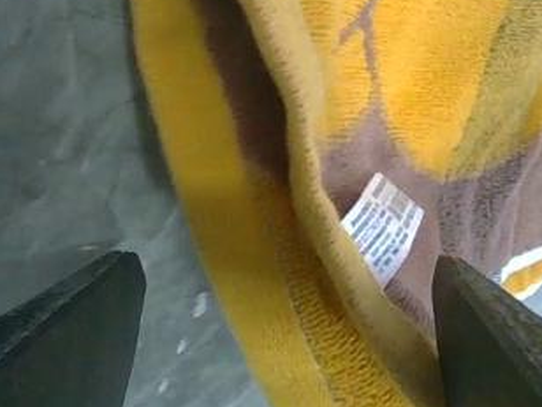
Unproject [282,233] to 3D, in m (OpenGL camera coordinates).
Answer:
(0.003, -0.006, -0.151)

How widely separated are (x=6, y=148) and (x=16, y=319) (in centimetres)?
4.3

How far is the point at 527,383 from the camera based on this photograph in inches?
3.30

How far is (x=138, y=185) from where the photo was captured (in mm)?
162

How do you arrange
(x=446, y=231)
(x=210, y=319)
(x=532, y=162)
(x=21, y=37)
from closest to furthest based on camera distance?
(x=21, y=37) → (x=210, y=319) → (x=446, y=231) → (x=532, y=162)

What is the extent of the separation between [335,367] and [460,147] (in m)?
0.10

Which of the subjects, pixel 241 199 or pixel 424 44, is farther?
pixel 424 44

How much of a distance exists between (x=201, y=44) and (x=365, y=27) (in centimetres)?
4.7

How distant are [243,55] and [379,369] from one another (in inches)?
2.67

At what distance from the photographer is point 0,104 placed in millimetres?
134

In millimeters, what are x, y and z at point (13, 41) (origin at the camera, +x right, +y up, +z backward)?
(-44, 28, -131)

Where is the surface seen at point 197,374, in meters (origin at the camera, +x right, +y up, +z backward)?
(-0.018, -0.043, -0.197)

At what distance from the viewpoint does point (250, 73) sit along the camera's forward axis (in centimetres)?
14.6

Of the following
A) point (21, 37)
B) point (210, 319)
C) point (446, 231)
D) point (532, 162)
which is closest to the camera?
point (21, 37)

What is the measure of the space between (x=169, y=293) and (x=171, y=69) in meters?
0.06

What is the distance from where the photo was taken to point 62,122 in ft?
0.47

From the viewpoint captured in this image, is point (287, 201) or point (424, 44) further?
point (424, 44)

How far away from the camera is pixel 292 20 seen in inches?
5.58

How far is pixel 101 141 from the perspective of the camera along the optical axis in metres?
0.15

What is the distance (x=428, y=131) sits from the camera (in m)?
0.21

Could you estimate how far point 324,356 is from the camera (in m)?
0.15

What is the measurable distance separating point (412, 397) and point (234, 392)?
7.2 centimetres

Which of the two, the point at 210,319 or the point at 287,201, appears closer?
the point at 287,201
